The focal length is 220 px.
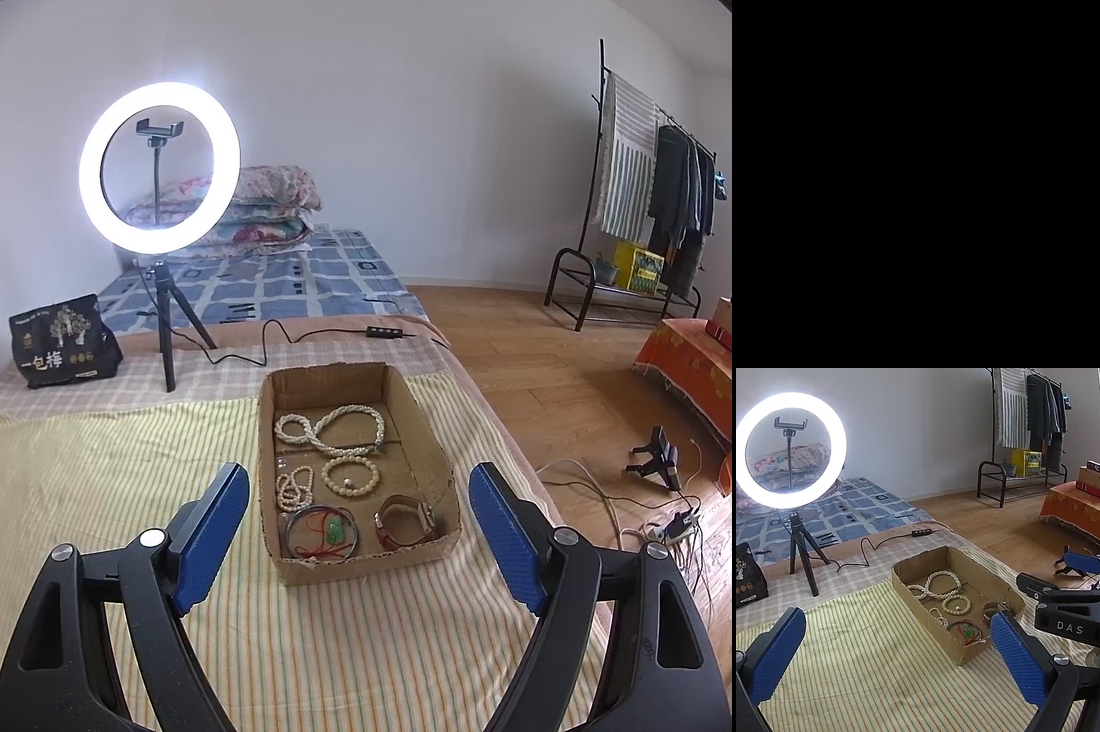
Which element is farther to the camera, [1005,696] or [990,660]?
[990,660]

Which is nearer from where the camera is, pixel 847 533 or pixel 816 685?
pixel 816 685

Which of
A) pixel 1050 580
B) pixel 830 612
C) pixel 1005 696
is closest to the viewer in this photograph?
pixel 1005 696

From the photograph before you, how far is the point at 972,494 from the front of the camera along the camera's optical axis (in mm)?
2214

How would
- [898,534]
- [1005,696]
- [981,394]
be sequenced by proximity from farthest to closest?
[981,394]
[898,534]
[1005,696]

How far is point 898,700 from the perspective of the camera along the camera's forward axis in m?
0.29

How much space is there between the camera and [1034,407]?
1709 millimetres

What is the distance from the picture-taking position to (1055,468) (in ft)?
6.92

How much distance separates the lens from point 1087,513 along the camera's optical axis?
1.26 m

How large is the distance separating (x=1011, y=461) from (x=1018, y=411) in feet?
1.77

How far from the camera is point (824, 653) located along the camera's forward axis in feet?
1.16

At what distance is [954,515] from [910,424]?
861 millimetres

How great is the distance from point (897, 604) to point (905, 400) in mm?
1742

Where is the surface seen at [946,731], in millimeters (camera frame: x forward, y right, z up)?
(242, 48, -259)

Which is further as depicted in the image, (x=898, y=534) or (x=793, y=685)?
(x=898, y=534)

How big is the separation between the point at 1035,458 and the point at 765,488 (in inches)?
94.27

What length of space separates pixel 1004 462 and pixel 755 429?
2.10 metres

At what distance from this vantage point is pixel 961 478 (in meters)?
2.22

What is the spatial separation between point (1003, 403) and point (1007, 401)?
6.8 centimetres

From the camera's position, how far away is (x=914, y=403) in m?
1.62

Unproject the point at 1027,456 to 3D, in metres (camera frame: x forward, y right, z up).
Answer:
(1.942, 1.131, 0.927)

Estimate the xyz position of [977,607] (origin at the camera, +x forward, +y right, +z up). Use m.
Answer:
(0.455, 0.128, -0.122)

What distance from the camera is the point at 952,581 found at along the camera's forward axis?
1.743 feet
